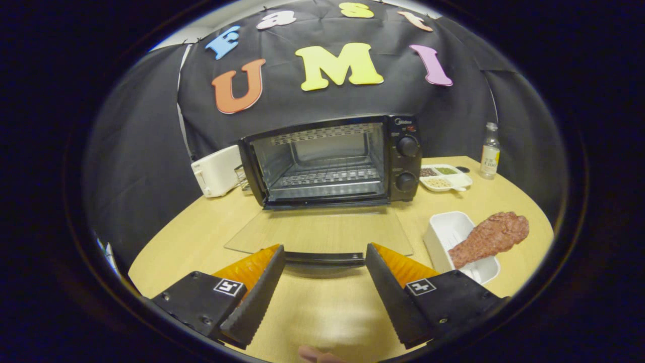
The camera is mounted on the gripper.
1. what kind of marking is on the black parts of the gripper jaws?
each one has a small black and white square tag on it.
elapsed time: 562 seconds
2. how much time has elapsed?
562 seconds have elapsed.
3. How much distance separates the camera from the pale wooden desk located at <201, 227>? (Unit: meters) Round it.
0.33
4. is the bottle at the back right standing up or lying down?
it's standing upright.
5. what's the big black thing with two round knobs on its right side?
a toaster oven
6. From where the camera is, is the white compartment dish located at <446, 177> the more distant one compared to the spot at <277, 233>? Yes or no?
yes
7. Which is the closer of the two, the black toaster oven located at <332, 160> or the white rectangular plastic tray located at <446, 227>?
white rectangular plastic tray
